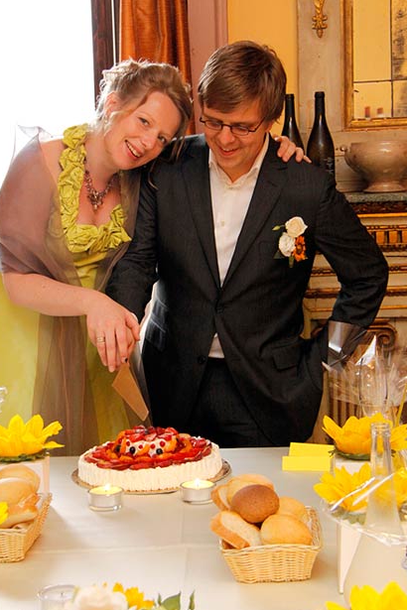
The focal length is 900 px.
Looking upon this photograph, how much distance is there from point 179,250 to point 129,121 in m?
0.38

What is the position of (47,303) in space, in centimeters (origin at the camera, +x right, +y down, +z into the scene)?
(-39, 0, 224)

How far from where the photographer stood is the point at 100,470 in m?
1.75

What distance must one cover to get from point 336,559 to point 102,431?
1103 millimetres

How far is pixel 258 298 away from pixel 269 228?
190 mm

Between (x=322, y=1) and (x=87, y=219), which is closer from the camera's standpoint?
(x=87, y=219)

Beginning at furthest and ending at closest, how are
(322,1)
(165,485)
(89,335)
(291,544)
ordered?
1. (322,1)
2. (89,335)
3. (165,485)
4. (291,544)

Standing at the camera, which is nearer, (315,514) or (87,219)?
(315,514)

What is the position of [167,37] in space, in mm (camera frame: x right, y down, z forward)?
(-138, -1019, 3400)

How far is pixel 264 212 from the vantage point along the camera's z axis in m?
2.41

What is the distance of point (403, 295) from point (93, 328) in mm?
1509

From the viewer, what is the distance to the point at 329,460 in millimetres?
1871

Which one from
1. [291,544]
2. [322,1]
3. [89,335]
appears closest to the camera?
[291,544]

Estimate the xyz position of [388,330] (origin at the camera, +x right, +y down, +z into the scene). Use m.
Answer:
(0.68, 0.09, 3.28)

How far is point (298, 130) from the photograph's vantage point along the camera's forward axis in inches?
136

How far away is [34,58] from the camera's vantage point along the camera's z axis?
12.5ft

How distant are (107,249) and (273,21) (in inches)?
62.0

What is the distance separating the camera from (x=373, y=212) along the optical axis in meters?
3.26

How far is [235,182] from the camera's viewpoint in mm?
2451

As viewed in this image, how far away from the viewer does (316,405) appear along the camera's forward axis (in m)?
2.52

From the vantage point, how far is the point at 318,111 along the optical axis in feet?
11.0

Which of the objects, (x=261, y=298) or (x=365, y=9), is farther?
(x=365, y=9)

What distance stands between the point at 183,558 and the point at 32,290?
105cm
